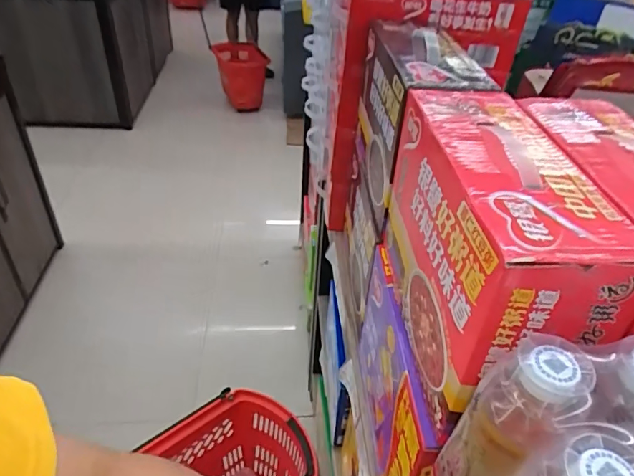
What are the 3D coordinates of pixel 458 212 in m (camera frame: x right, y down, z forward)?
(0.105, -0.019, 0.354)

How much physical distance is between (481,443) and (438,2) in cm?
66.5

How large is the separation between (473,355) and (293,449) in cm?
108.4

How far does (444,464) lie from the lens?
1.188ft

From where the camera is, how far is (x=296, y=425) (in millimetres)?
1268

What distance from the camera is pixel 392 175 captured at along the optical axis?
1.893 ft

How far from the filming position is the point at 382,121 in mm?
635

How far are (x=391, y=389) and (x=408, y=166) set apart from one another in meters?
0.246

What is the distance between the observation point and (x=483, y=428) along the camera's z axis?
30.3 cm

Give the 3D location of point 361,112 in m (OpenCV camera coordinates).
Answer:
(0.073, -0.204, 0.791)

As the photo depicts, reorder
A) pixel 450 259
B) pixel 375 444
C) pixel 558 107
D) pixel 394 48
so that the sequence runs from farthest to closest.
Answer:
pixel 394 48, pixel 375 444, pixel 558 107, pixel 450 259

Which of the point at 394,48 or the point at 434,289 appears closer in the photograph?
the point at 434,289

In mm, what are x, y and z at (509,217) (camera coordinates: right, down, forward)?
(130, -14, 323)

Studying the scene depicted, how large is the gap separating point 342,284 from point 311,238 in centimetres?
82.8

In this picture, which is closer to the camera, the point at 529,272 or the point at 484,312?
the point at 529,272

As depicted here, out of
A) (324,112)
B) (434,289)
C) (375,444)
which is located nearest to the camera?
(434,289)

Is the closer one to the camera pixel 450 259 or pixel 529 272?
pixel 529 272

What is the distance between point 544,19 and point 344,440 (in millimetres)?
1468

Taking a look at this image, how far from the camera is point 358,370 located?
0.723 m

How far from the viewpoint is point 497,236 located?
1.018 ft

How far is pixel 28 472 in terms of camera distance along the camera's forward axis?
264 millimetres

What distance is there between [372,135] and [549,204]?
0.383 meters

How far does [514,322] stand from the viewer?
31.5 centimetres
